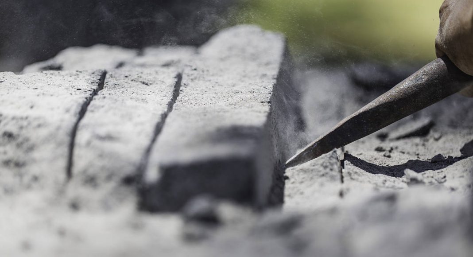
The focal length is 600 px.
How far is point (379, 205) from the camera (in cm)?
54.0
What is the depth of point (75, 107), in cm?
67.0
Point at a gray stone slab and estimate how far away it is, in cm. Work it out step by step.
Location: (228, 124)
Endpoints: (176, 209), (273, 33)
Size in the image = √((273 − 176)² + (209 − 33)²) = 201 px
True size ≈ 22.0 cm
Distance = focal length × true size / size in the image = 600 × 22.0 / 201 = 65.7 cm
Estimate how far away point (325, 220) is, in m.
0.538
